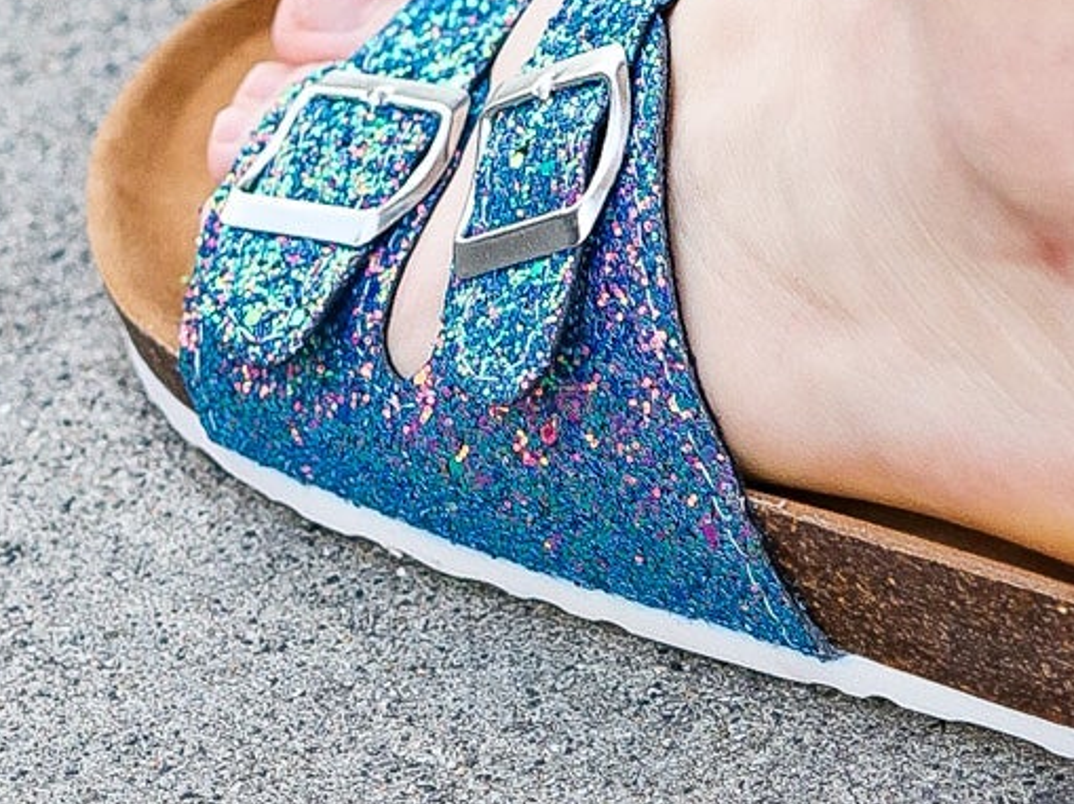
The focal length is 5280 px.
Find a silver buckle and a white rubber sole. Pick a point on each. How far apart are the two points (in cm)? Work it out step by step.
Silver buckle: pixel (347, 220), depth ≈ 83.2 cm
White rubber sole: pixel (895, 684), depth ≈ 80.6 cm
Offset in the image plane ≈ 11.1 cm
Depth offset = 83.2 - 80.6 = 2.6 cm
Straight-line distance = √(offset in the image plane² + depth offset²) = √(11.1² + 2.6²) = 11.4 cm
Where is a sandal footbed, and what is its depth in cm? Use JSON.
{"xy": [954, 575], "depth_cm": 78.3}
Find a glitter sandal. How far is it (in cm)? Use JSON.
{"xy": [636, 429], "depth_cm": 79.9}
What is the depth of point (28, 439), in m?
0.882
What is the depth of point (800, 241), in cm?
78.5
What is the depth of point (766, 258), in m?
0.791
